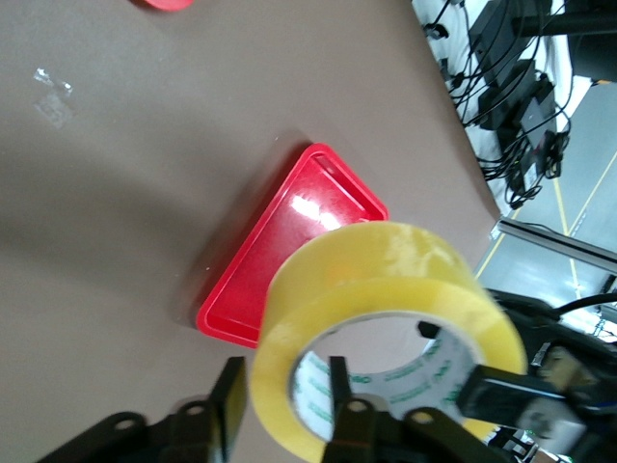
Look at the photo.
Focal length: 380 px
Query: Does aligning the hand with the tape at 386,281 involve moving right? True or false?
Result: true
